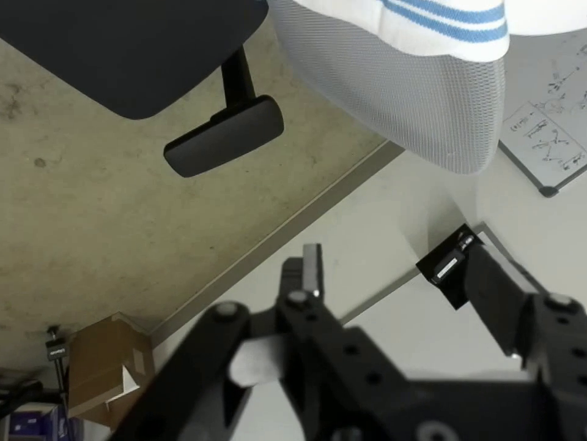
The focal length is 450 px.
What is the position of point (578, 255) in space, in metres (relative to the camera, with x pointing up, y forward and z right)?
(-0.105, 1.329, 0.867)

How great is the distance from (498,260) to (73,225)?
1.88m

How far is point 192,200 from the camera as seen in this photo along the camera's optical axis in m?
1.87

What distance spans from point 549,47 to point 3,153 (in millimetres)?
1850

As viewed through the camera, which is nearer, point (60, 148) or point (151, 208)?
point (60, 148)

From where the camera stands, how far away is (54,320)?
7.246ft

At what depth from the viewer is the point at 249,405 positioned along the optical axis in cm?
194.6

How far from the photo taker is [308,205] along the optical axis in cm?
211.3

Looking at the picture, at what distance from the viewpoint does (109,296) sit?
2202mm

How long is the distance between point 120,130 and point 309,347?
5.148 ft

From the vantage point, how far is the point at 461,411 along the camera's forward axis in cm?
8.6

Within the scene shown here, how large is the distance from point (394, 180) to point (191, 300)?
1.27 meters

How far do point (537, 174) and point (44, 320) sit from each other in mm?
2206

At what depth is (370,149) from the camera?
6.381ft

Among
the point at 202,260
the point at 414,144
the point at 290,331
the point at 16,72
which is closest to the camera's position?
the point at 290,331

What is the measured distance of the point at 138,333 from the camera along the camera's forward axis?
2.53 meters

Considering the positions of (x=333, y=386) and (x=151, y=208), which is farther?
(x=151, y=208)

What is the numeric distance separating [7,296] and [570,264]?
217.0 cm

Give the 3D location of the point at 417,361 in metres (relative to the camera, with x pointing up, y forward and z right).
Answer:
(-0.485, 1.531, 0.428)

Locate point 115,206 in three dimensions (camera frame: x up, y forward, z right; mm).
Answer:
(53, 1771, -687)

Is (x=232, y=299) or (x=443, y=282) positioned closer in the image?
(x=443, y=282)

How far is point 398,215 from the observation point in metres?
1.78

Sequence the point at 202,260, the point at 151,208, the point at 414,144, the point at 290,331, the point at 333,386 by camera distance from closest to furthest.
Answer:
the point at 333,386
the point at 290,331
the point at 414,144
the point at 151,208
the point at 202,260
